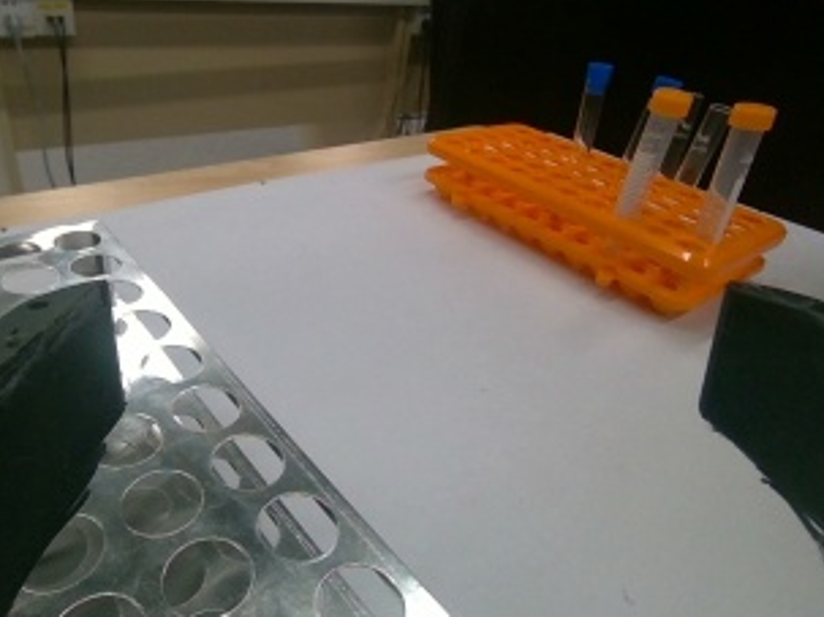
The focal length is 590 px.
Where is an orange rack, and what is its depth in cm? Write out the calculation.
Pixel: (523, 178)
Endpoints: (441, 159), (746, 276)
Apparent span = √((746 - 441)² + (276 - 159)²) = 327 px
Real span ≈ 22.9 cm
Distance = focal length × real span / apparent span = 590 × 22.9 / 327 = 41.3 cm
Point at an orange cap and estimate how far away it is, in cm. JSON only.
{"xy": [749, 118], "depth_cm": 33.0}
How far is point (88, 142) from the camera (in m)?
1.520
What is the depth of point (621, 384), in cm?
31.6
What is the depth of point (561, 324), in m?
0.360
